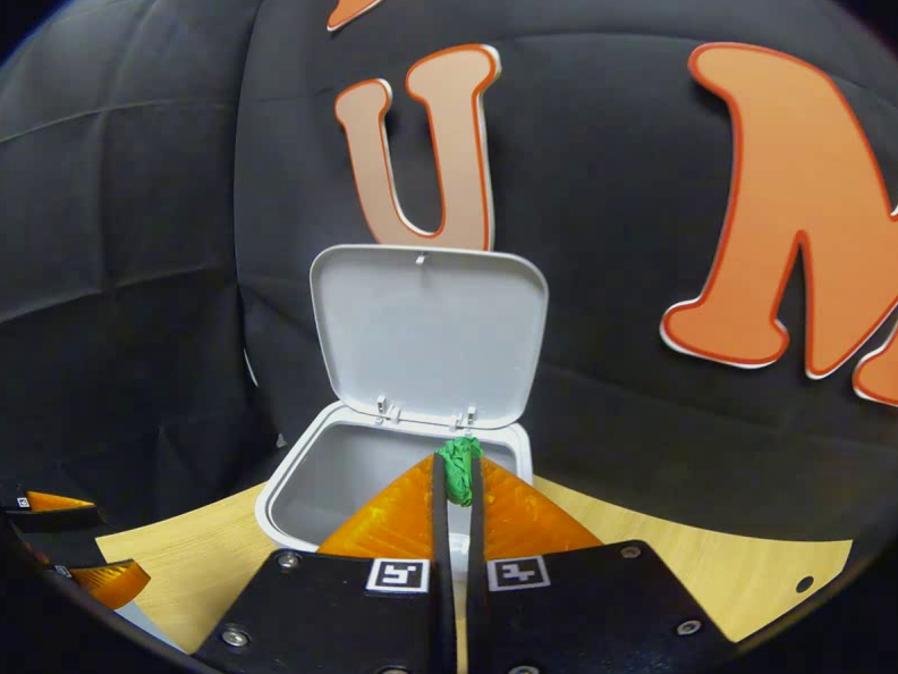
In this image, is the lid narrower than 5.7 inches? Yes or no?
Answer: no
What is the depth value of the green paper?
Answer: approximately 5.3 inches
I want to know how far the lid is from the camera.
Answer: approximately 11.1 inches
